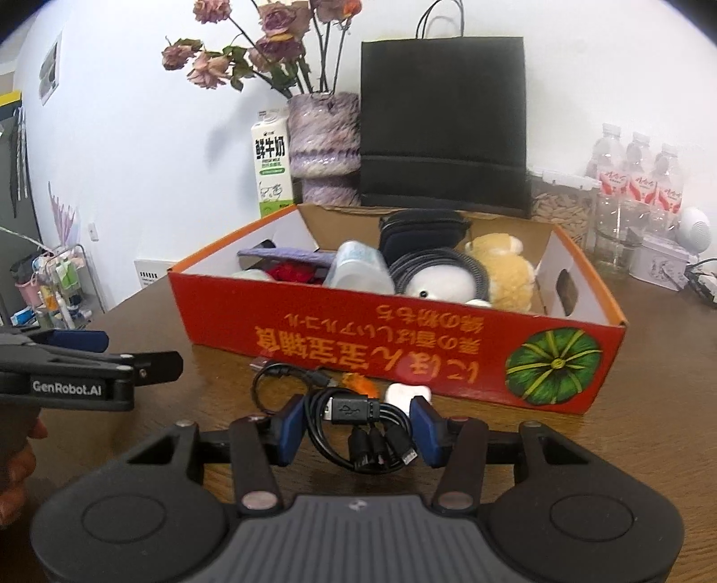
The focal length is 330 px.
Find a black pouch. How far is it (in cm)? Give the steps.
Location: (414, 229)
Opposite edges: (416, 208), (428, 249)
Span in pixels = sqrt((428 - 416)**2 + (249 - 208)**2) = 43 px
Real span ~ 3.5 cm
Depth = focal length * real span / span in pixels = 330 * 3.5 / 43 = 26.9 cm
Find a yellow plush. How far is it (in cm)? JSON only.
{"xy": [511, 274], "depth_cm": 25.3}
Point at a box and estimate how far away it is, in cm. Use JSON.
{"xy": [549, 359], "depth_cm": 16.9}
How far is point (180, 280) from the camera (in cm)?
23.7
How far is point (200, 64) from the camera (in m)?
0.364
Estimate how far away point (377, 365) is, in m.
0.214
